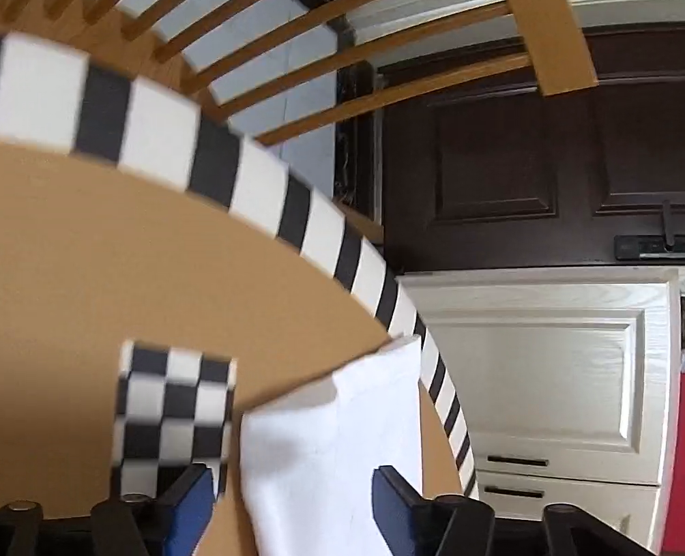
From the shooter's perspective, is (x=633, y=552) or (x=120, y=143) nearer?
(x=633, y=552)

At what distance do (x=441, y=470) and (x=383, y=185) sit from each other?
156.8cm

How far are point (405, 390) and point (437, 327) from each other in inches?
34.83

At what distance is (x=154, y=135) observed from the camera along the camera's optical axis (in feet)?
0.528

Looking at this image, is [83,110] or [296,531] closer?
[83,110]

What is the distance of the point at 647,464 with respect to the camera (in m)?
0.874

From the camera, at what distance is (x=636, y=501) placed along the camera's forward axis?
2.845 feet

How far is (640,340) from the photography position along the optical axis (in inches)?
36.86

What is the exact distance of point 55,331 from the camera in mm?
127

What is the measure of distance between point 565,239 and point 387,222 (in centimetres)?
62.7

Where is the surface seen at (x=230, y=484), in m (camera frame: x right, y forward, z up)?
(-0.042, 0.181, -0.079)

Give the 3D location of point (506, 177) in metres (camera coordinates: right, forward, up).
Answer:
(0.544, 1.624, 0.343)

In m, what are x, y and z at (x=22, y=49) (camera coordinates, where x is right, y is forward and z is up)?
(-0.091, 0.119, 0.072)

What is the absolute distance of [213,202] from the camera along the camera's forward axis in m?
0.183

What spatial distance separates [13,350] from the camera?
11.5cm

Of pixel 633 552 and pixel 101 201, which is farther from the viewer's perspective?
pixel 101 201

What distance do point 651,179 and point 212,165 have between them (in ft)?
5.264

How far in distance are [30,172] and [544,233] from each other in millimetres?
1586

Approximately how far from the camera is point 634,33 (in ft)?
4.656

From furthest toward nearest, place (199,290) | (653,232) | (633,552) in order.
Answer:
(653,232) > (199,290) > (633,552)

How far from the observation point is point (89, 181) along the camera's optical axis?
13.9cm

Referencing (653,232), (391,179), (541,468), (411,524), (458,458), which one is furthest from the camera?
(391,179)

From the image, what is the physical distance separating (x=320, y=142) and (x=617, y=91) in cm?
102.3
